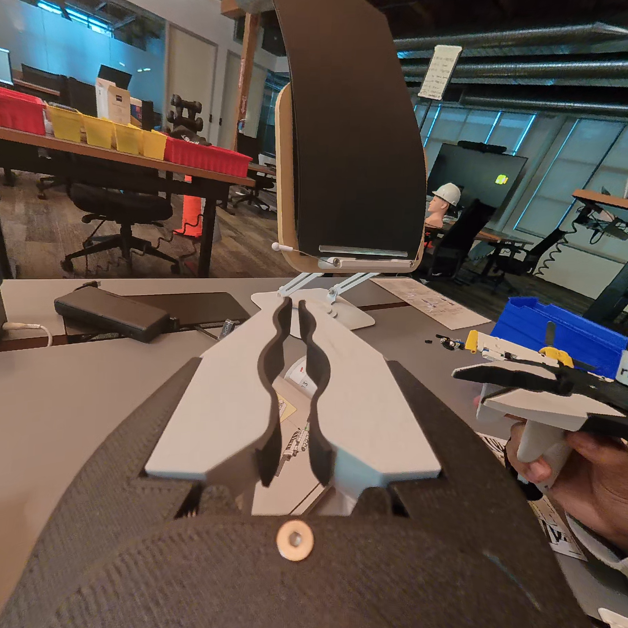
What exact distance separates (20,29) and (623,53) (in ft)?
25.91

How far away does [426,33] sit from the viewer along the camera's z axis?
4.90 meters

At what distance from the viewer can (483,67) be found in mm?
4906

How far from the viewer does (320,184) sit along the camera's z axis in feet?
1.36

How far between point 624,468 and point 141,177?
1.86 meters

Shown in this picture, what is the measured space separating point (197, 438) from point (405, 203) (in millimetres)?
549

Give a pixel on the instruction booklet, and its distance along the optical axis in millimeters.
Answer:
(293, 409), 325 millimeters

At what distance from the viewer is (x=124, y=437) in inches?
2.66

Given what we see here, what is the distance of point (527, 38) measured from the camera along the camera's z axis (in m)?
4.06

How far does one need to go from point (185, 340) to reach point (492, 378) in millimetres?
361

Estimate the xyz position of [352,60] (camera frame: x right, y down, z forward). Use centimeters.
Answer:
(5.5, -37.3, 48.2)

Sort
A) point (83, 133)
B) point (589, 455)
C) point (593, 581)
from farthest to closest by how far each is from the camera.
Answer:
point (83, 133) > point (593, 581) > point (589, 455)

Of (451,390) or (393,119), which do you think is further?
(393,119)

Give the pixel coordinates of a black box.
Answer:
(113,318)

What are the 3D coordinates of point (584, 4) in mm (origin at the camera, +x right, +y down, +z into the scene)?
(2923, -3331, 3690)

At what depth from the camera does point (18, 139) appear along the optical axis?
1.08 meters

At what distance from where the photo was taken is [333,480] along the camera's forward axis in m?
0.07

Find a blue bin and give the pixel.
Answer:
[559, 332]

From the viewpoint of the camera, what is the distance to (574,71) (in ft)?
14.21

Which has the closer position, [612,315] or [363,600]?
[363,600]

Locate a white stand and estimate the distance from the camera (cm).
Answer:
[350, 315], 63.5 cm
